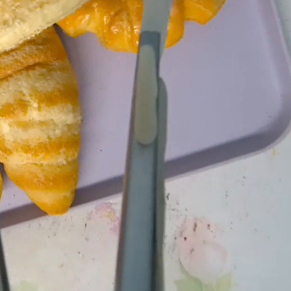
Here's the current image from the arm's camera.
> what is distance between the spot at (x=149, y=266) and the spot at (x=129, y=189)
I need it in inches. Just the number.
0.6
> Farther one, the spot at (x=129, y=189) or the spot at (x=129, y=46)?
spot at (x=129, y=46)
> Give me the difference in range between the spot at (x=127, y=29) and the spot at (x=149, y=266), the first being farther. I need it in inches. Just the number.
5.7
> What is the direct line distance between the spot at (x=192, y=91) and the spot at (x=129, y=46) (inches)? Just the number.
2.4
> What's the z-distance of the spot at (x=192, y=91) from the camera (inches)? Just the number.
10.8
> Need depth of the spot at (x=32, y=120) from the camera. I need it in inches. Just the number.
8.5
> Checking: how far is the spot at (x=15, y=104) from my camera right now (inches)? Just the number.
8.3
